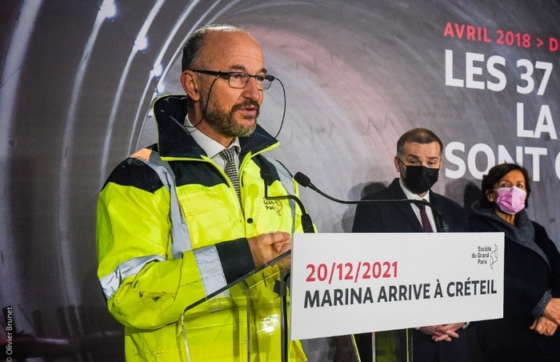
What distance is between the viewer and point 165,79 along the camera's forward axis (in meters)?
2.52

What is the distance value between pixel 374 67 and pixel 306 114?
0.46 meters

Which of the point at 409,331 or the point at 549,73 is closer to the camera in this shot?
the point at 409,331

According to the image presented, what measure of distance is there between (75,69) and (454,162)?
6.31ft

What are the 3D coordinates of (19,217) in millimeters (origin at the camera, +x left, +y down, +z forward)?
(988, 138, 2266)

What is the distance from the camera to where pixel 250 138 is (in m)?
1.90

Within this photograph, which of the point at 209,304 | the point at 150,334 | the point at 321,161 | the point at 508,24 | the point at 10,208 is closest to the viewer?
the point at 209,304

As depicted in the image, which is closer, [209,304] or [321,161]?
[209,304]

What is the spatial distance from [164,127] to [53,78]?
79cm

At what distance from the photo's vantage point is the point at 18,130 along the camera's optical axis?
2270mm

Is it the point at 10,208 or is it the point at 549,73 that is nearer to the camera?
the point at 10,208

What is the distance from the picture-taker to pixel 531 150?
334 centimetres

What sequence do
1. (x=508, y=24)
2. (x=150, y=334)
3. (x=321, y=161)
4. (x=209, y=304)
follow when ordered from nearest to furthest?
1. (x=209, y=304)
2. (x=150, y=334)
3. (x=321, y=161)
4. (x=508, y=24)

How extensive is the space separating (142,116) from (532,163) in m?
2.16

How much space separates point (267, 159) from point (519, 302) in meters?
1.82

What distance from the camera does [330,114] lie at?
9.34 ft

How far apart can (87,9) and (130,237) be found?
4.17ft

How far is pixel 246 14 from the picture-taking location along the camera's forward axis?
2.68 meters

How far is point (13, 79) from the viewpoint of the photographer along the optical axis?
2.27 metres

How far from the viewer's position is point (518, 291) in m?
3.08

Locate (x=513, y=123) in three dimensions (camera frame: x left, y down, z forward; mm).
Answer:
(-1293, -317, 3311)

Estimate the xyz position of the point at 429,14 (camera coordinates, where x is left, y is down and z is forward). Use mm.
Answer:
(-782, -870, 3129)

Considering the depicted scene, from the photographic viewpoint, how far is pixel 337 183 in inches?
112
